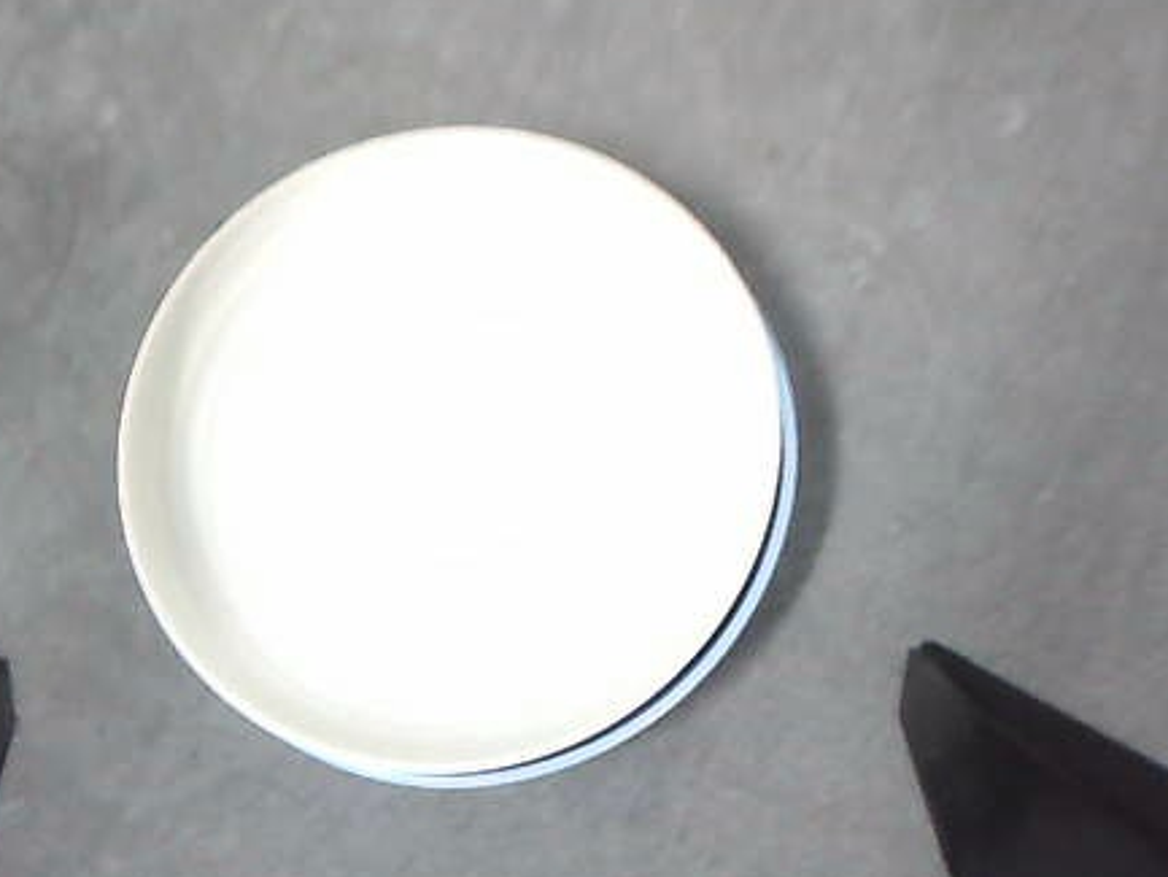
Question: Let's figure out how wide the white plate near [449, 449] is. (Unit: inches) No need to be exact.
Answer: 8

